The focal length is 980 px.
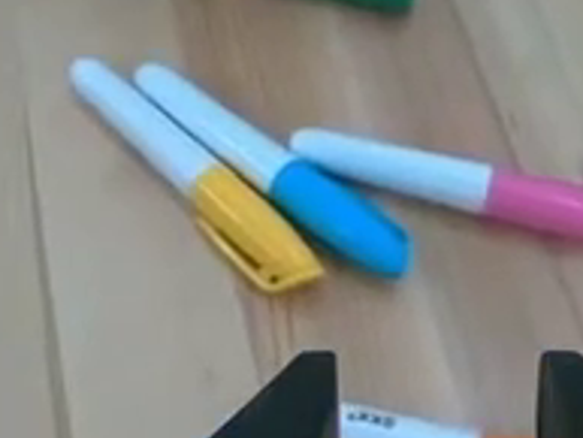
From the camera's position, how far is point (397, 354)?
0.230 metres

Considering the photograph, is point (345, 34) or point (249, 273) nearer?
point (249, 273)

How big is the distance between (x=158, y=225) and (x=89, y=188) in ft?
0.069

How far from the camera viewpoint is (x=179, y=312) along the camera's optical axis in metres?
0.236

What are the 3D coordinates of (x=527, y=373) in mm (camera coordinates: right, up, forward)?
(55, -36, 226)

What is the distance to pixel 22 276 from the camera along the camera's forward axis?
0.242 m

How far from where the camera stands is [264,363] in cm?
23.0

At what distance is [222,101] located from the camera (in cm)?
26.3

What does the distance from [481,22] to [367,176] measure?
0.063 m

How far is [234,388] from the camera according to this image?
0.746ft

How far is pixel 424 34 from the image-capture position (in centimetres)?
27.1

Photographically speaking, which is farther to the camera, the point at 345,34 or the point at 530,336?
the point at 345,34

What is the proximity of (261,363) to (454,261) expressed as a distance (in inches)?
2.11

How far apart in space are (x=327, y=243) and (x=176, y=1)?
8.8 centimetres

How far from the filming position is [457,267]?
23.9 centimetres

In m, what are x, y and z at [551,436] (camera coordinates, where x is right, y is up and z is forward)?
(0.026, -0.022, 0.097)

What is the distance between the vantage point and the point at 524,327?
0.231m

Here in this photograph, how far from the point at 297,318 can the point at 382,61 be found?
0.256ft

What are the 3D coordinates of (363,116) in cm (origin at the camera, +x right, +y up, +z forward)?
(2.0, 2.7, 26.0)

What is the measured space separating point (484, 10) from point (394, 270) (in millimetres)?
88
